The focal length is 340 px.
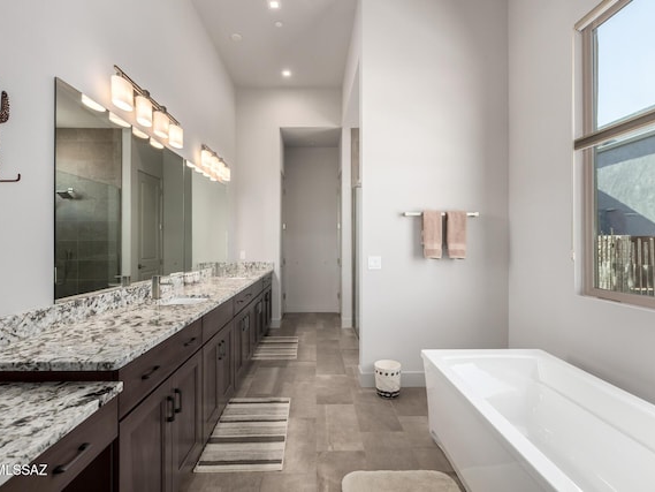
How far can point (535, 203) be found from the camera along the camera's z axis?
105 inches

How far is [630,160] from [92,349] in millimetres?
2753

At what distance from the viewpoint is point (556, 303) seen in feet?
8.05

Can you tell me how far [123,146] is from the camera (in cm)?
209

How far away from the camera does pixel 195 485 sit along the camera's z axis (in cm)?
178

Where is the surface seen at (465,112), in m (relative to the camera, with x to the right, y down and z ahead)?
(1.21, -1.17, 3.06)

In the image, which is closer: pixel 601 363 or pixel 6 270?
pixel 6 270

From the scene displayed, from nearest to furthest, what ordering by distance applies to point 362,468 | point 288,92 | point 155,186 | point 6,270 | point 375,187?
point 6,270 < point 362,468 < point 155,186 < point 375,187 < point 288,92

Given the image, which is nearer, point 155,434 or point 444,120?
point 155,434

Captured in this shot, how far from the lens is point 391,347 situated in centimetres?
303

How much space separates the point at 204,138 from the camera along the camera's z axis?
3723mm

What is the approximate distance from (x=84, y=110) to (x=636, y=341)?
3.09 meters

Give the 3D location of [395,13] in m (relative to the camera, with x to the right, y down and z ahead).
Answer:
(0.59, -2.03, 3.03)

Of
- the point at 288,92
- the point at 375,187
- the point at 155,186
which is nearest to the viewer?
the point at 155,186

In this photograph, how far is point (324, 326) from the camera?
17.1 feet

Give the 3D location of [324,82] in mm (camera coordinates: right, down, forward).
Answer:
(-57, -2378, 5013)

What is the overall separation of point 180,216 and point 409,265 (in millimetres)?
2083

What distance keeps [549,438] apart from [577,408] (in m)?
0.24

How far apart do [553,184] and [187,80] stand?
3227mm

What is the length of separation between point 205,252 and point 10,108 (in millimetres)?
2453

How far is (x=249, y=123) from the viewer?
516 cm

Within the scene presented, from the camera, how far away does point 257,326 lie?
3.85m

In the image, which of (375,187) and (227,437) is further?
(375,187)
